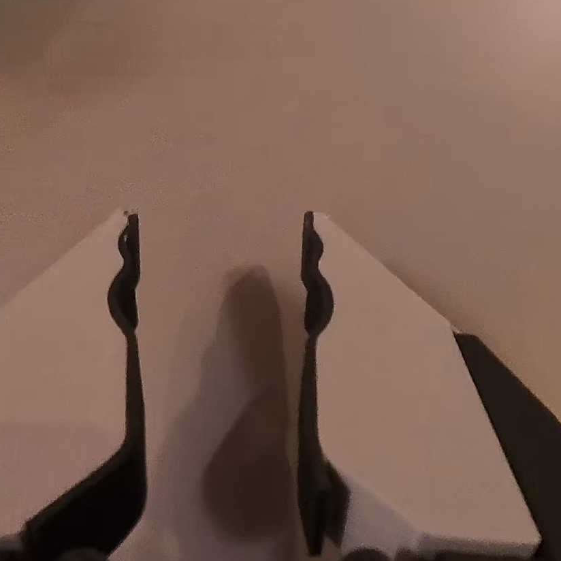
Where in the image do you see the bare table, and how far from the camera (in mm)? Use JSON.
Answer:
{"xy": [347, 75], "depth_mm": 216}

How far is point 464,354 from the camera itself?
9.3 centimetres

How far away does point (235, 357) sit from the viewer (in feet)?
0.567

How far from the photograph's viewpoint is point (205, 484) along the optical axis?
0.158 metres

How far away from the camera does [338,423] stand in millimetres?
78

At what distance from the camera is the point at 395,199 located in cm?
19.7

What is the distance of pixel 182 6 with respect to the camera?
9.03 inches

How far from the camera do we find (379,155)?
20.3 centimetres
